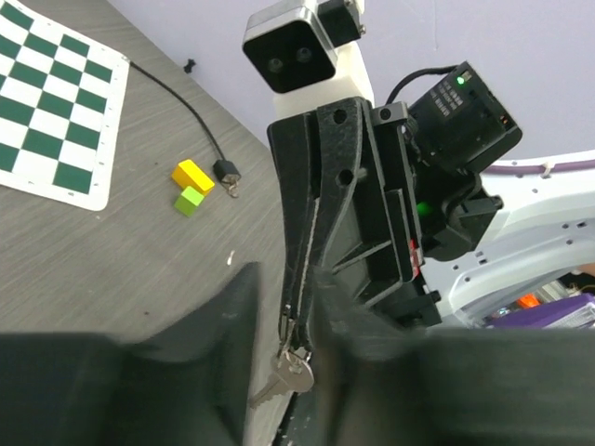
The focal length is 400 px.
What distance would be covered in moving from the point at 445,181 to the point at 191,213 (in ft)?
1.082

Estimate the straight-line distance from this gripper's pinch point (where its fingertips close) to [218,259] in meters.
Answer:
0.369

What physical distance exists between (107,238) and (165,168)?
151 millimetres

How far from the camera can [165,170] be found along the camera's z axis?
1.778 feet

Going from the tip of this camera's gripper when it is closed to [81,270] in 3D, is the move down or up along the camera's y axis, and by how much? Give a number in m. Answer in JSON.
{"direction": "down", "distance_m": 0.028}

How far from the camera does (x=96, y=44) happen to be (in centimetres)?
61.2

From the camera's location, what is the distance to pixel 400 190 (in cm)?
21.4

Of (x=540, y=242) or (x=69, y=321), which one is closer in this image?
(x=69, y=321)

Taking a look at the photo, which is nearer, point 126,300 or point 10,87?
point 126,300

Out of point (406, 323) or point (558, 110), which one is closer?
point (406, 323)

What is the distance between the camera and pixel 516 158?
67.5 centimetres

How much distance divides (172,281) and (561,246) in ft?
1.374

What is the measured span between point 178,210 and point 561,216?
0.417 m

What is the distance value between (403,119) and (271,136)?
0.233 ft

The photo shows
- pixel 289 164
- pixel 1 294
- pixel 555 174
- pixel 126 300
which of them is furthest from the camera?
pixel 126 300

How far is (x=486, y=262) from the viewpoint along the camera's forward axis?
45.0cm

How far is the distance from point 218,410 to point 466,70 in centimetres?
26.5

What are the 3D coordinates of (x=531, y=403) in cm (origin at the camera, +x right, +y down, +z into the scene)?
(1.8, 1.4, 3.1)

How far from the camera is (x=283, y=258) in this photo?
58.4 cm

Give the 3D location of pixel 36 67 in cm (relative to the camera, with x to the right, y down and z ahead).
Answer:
(-33.6, -20.1, 50.7)

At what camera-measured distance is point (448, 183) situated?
0.305 m

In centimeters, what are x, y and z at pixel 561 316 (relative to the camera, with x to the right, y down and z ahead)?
(47.0, 16.7, 71.7)

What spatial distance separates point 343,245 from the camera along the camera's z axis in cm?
19.5

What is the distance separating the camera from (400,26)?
2.090 feet

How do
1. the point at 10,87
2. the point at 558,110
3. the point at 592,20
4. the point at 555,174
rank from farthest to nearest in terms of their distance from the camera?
the point at 558,110 > the point at 592,20 > the point at 10,87 > the point at 555,174

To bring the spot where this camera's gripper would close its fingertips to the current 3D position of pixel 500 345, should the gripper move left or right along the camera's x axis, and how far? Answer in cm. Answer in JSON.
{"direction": "right", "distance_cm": 2.3}

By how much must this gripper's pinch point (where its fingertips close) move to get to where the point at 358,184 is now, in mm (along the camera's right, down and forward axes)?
(37, -39, 61)
